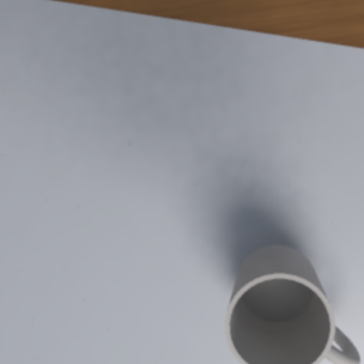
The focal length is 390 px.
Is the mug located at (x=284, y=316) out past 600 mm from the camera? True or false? false
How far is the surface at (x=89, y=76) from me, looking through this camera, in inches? 14 in
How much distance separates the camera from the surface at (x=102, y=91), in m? 0.34 m
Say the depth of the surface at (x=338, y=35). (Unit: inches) 12 in
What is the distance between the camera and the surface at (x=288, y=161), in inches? 12 in
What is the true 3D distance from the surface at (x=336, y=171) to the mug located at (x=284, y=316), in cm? 13 cm
